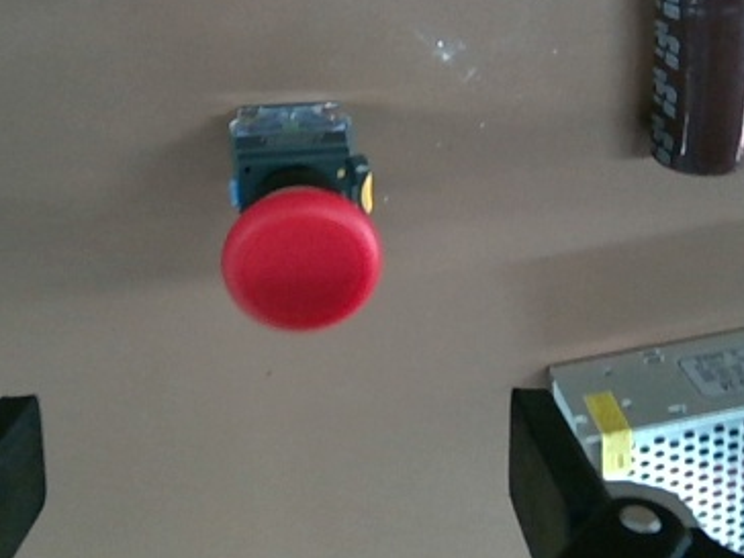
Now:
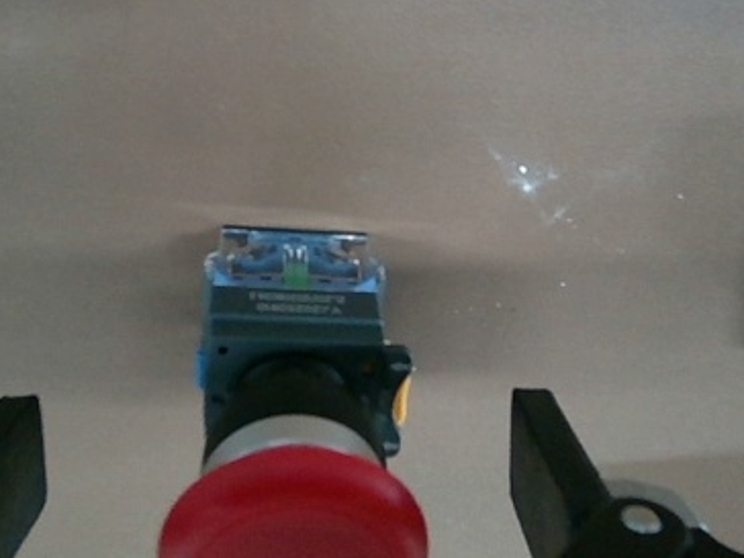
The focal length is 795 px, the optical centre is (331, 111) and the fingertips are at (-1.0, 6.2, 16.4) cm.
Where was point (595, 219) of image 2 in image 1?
[497, 74]
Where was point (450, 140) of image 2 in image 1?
[387, 28]
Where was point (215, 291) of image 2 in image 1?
[238, 139]
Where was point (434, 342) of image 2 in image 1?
[397, 178]
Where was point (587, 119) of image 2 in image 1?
[480, 3]
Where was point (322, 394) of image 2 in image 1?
[311, 178]
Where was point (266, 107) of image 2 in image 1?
[259, 20]
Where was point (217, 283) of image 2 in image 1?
[239, 135]
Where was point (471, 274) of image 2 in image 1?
[416, 125]
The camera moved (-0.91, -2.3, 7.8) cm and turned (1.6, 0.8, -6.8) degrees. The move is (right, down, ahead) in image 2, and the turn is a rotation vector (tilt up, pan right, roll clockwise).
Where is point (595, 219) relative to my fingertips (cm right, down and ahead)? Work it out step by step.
In image 1: (497, 74)
Lens distortion: small
Without the rotation = (497, 74) rotated by (-1.6, -0.8, 6.8) degrees = (487, 115)
Disparity in x = 487 − 595 = -108 px
Pixels from centre = 487 − 331 = 156 px
Depth = (focal length × move right − pixels from centre × move ahead) / disparity = (795 × (-0.91) − 156 × 7.8) / (-108) = (-723.45 − 1216.8) / (-108) = -1940.25 / (-108) = 18.0 cm
Right of the camera = (x − centre x) × depth / focal length = (595 − 331) × 18.0 / 795 = 6.0 cm
Down from the camera = (y − centre y) × depth / focal length = (219 − 111) × 18.0 / 795 = 2.4 cm
Offset = (right, down, depth) − fingertips = (6.0, 2.4, 18.0) − (-1.0, 6.2, 16.4) = (7.0, -3.8, 1.6) cm
If I closed now, would that point be between the fingertips? no
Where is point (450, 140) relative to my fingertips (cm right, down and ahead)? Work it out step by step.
In image 1: (387, 28)
Lens distortion: small
Without the rotation = (387, 28) rotated by (-1.6, -0.8, 6.8) degrees = (384, 57)
Disparity in y = 57 − 140 = -83 px
Pixels from centre = 57 − 111 = -54 px
Depth = (focal length × move down − pixels from centre × move ahead) / disparity = (795 × (-2.3) − (-54) × 7.8) / (-83) = (-1828.5 − (-421.2)) / (-83) = -1407.3 / (-83) = 17.0 cm
Right of the camera = (x − centre x) × depth / focal length = (450 − 331) × 17.0 / 795 = 2.5 cm
Down from the camera = (y − centre y) × depth / focal length = (140 − 111) × 17.0 / 795 = 0.6 cm
Offset = (right, down, depth) − fingertips = (2.5, 0.6, 17.0) − (-1.0, 6.2, 16.4) = (3.5, -5.6, 0.6) cm
If I closed now, would that point be between the fingertips? no
